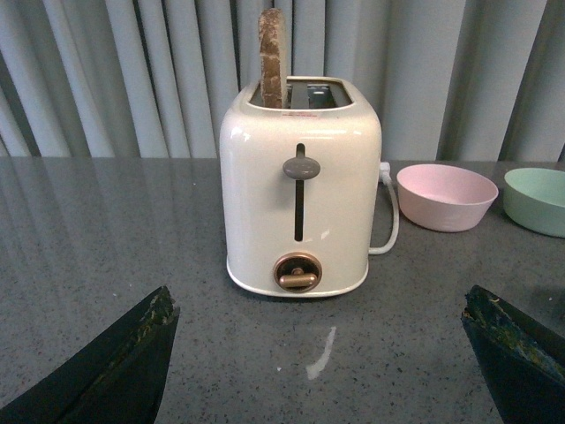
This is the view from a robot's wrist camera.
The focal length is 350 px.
Question: How far in the gripper's pointing direction does the toaster located at (300, 185) lie beyond the fingertips?
A) 0.151 meters
B) 0.226 meters
C) 0.101 meters
D) 0.067 meters
Answer: A) 0.151 meters

Question: Please check if the fingers are aligned to the toaster located at (300, 185) within 0.05 meters.
A) No
B) Yes
Answer: B) Yes

